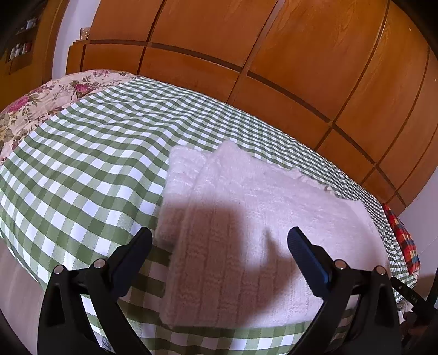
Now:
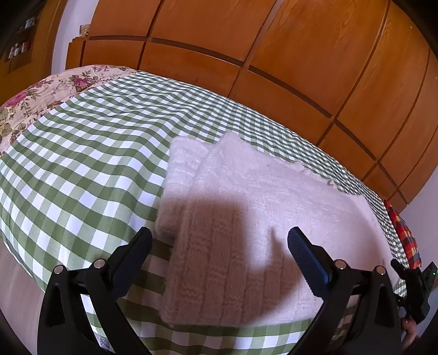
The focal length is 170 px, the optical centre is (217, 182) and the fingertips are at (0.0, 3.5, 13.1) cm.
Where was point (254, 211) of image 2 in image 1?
[250, 220]
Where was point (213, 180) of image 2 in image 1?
[210, 190]
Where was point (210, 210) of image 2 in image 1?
[207, 220]
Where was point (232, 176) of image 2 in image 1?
[229, 185]
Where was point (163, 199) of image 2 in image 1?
[162, 208]
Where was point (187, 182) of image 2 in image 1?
[186, 192]
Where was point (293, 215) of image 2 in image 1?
[287, 223]
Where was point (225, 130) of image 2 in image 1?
[224, 138]
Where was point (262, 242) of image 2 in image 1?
[256, 249]
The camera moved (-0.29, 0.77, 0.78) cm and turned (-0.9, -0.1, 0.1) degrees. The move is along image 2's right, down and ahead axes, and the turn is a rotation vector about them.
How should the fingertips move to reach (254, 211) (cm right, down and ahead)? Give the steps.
In image 1: (250, 220)
Lens distortion: small
Corrected for the turn = (250, 220) rotated by (0.9, 0.1, -0.1) degrees = (250, 217)
Parallax in y = 217 - 211 = 6 px, too small to triangulate
Estimated depth ~ 16.1 cm
Right of the camera = (x - centre x) * depth / focal length = (254 - 217) * 16.1 / 170 = 3.5 cm
Down from the camera = (y - centre y) * depth / focal length = (211 - 182) * 16.1 / 170 = 2.7 cm
Offset = (right, down, depth) - fingertips = (3.5, 2.7, 16.1) - (0.0, 3.5, 13.1) = (3.5, -0.8, 3.0) cm
Between the fingers? no
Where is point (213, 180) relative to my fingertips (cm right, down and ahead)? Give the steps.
In image 1: (210, 190)
Lens distortion: small
Corrected for the turn = (210, 190) rotated by (0.9, 0.1, -0.1) degrees = (210, 187)
Parallax in y = 187 - 180 = 7 px, too small to triangulate
Estimated depth ~ 17.0 cm
Right of the camera = (x - centre x) * depth / focal length = (213 - 217) * 17.0 / 170 = -0.4 cm
Down from the camera = (y - centre y) * depth / focal length = (180 - 182) * 17.0 / 170 = -0.2 cm
Offset = (right, down, depth) - fingertips = (-0.4, -0.2, 17.0) - (0.0, 3.5, 13.1) = (-0.4, -3.7, 3.9) cm
Between the fingers? no
